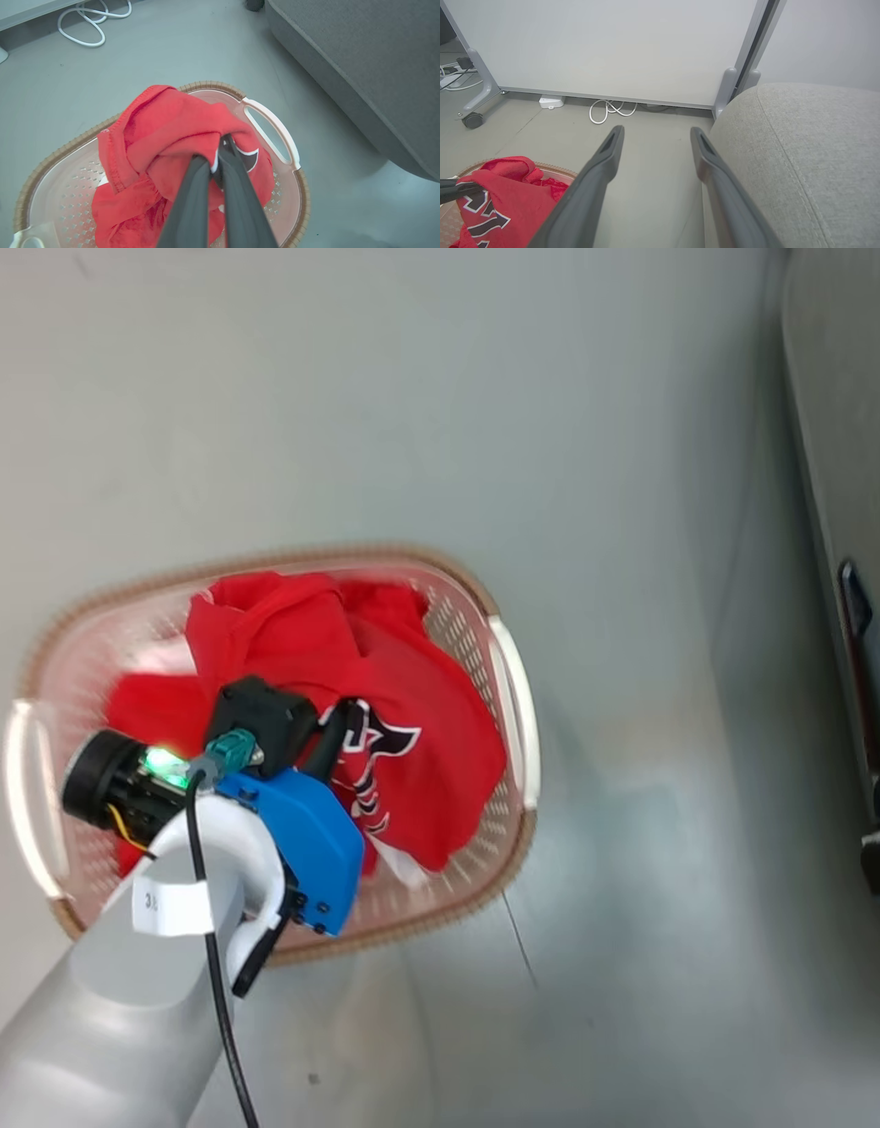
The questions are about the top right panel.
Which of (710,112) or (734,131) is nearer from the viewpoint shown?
(734,131)

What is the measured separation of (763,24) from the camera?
47.0cm

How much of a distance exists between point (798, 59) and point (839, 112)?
0.424m

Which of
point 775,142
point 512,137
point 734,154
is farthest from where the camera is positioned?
point 512,137

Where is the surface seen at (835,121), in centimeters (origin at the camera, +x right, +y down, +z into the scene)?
(21.3, -0.1, 19.3)

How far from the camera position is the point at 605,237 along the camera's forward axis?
39.9 cm

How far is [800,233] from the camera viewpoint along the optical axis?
5.21 inches

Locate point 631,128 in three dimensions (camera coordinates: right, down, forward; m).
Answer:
(-0.108, 0.023, 0.675)

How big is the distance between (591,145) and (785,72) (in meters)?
0.715

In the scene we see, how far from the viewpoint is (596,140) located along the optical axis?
616 millimetres

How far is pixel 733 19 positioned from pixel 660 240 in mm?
616

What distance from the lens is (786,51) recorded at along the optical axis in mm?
508

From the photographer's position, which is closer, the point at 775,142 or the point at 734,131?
the point at 775,142

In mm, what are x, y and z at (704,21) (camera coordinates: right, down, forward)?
(130, -289, 480)

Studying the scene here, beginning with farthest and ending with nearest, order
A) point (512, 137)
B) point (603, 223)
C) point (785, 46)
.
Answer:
point (512, 137) → point (785, 46) → point (603, 223)

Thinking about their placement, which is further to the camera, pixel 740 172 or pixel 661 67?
pixel 661 67

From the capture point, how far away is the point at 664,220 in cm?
43.3

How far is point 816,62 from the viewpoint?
518 mm

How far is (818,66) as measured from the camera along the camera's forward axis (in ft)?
1.729

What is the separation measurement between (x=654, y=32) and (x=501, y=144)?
65.7 cm

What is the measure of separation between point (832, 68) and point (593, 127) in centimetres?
86.7

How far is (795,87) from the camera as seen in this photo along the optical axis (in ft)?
0.892

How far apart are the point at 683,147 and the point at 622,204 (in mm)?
279
